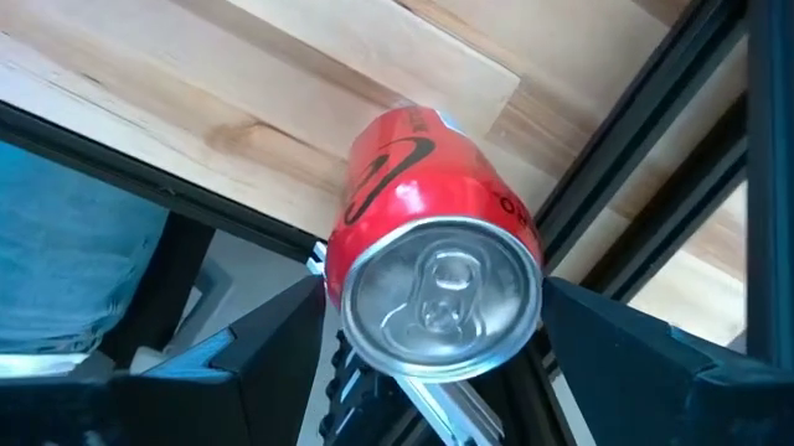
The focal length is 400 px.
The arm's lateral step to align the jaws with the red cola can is 3 millimeters to the left.
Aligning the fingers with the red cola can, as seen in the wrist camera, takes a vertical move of 5 millimeters up.
